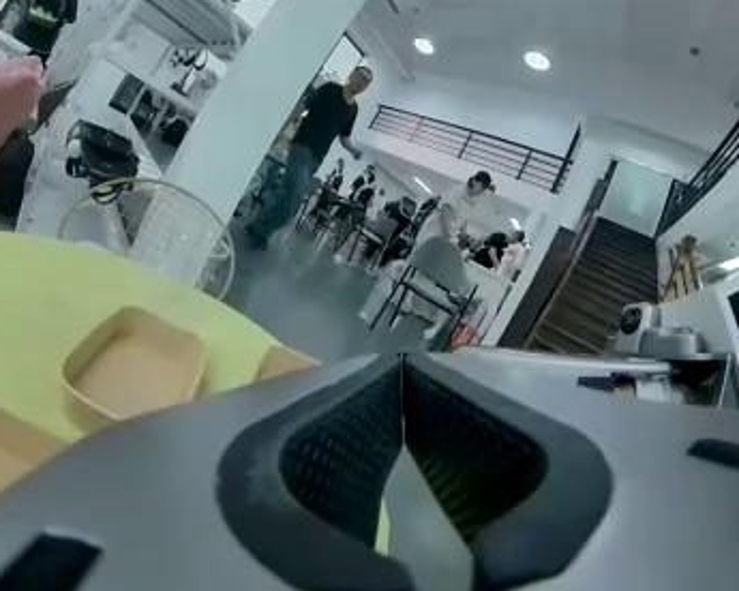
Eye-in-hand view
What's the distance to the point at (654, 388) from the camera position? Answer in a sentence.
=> The depth is 0.4 feet.
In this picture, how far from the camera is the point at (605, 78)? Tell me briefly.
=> Somewhere near 14.3 feet.
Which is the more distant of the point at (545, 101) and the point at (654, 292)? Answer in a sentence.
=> The point at (545, 101) is more distant.
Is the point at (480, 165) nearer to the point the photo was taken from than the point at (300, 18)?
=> no
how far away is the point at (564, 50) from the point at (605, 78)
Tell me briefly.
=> Roughly 3.5 feet in a straight line.
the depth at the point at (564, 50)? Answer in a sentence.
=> It's 13.8 feet away.
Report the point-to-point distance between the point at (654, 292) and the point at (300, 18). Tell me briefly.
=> Around 16.0 feet.
